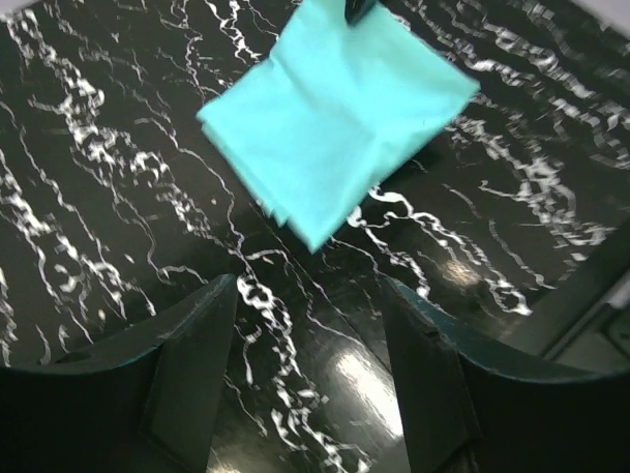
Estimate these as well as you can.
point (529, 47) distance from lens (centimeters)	50.6
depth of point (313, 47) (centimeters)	41.8
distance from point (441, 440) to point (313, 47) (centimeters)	41.2
